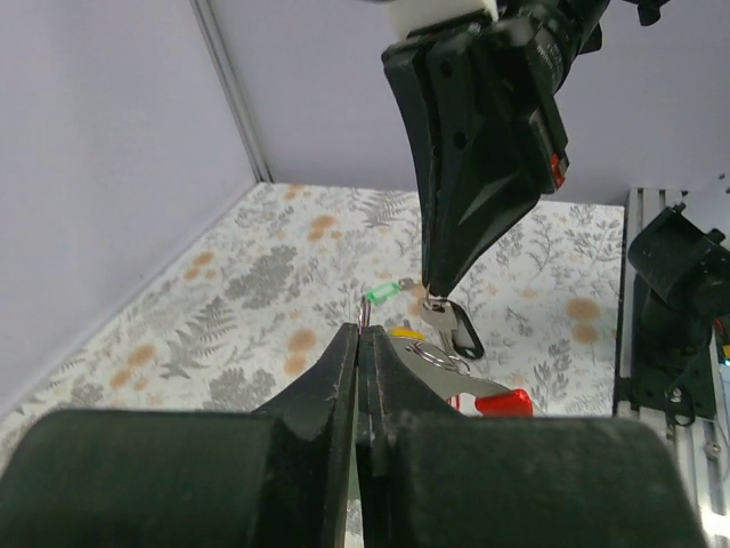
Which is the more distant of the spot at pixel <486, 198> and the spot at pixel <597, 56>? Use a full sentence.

Of the two, the spot at pixel <486, 198> and the spot at pixel <597, 56>, the farther is the spot at pixel <597, 56>.

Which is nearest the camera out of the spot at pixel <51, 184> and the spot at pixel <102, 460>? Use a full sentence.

The spot at pixel <51, 184> and the spot at pixel <102, 460> differ in depth, and the closer of them is the spot at pixel <102, 460>.

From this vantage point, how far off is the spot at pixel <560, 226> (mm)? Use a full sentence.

Seen from the camera, the spot at pixel <560, 226> lies at a depth of 671 millimetres.

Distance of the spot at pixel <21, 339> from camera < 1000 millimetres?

yep

